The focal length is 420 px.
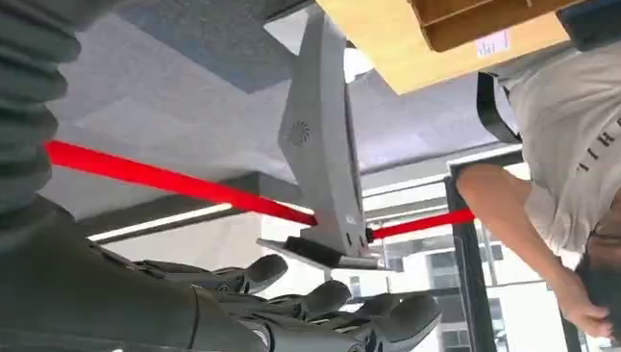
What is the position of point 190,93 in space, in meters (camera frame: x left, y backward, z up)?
(0.599, -2.148, 0.410)

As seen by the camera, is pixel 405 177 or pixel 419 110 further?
pixel 405 177

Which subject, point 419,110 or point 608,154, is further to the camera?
point 419,110

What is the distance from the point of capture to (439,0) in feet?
1.335

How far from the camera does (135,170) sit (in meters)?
0.894

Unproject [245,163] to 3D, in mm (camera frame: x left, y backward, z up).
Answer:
(476, -3127, 84)

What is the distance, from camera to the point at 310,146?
1.469 metres

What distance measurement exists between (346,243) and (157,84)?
128.9cm

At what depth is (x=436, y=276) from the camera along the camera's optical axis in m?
3.361

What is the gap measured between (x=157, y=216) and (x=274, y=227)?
1.163 m

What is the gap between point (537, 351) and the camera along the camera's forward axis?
270.8cm

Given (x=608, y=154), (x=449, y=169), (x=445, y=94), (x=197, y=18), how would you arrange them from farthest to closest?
(x=449, y=169), (x=445, y=94), (x=197, y=18), (x=608, y=154)

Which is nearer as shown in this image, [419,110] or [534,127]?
[534,127]

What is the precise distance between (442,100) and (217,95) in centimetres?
128.1

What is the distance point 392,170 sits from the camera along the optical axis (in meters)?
3.529

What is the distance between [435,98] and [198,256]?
2081 mm

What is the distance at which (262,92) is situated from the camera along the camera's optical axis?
86.14 inches

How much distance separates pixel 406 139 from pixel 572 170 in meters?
2.079

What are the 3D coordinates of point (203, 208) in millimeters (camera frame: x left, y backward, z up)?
(887, -3502, -273)

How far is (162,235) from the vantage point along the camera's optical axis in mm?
3481

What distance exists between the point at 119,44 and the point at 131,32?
0.101 metres

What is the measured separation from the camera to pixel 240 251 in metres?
3.087

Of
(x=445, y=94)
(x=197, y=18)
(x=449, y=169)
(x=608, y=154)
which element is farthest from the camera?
(x=449, y=169)
